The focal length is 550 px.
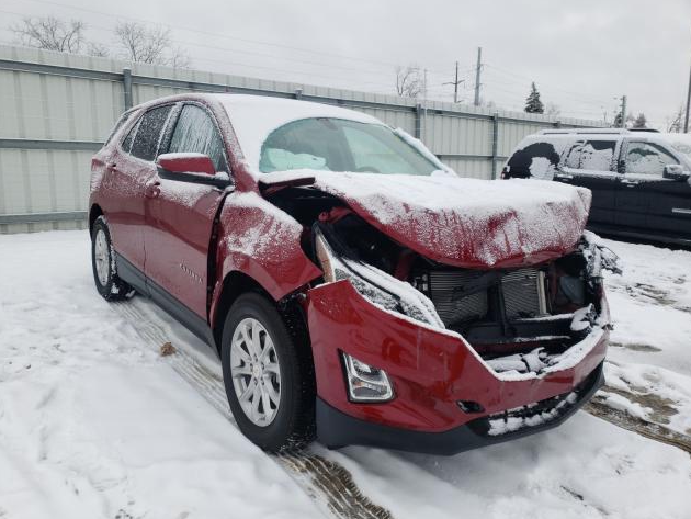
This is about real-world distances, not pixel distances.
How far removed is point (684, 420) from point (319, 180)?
2.32 m

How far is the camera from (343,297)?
6.66ft

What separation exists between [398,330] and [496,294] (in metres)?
0.61

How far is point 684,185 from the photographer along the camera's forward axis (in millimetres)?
7318

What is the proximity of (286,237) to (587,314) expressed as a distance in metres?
1.44

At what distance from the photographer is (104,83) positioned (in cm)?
932

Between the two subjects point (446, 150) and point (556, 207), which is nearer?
point (556, 207)

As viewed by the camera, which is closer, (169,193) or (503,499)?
(503,499)

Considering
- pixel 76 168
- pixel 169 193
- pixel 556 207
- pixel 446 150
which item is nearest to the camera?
pixel 556 207

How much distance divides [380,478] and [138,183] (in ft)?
8.67

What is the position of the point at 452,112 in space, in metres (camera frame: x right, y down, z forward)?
(2.85, -3.92, 14.55)

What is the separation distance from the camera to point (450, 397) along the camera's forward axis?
1.95 metres

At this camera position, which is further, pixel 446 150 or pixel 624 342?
pixel 446 150

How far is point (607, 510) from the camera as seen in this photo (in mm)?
2124

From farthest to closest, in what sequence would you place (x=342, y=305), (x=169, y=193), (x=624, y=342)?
(x=624, y=342) > (x=169, y=193) > (x=342, y=305)

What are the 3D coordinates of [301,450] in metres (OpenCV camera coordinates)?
(-0.20, 0.88, 2.51)

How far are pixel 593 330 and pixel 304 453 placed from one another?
142 cm

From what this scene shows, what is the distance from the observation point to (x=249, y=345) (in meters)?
2.52

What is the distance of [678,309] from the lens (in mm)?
5053

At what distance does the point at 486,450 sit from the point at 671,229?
21.2 feet

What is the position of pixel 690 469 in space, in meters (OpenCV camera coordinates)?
(1.53, 0.93, 2.42)

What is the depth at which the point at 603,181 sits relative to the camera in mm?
8257

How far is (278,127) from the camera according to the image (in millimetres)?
3063
